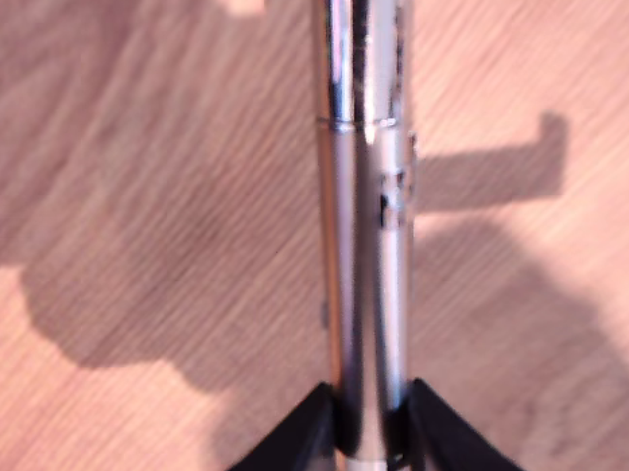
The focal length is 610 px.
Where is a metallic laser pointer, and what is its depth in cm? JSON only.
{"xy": [361, 18], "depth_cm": 8.8}
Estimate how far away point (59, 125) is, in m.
0.140
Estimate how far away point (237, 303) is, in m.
0.162
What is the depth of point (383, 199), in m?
0.100
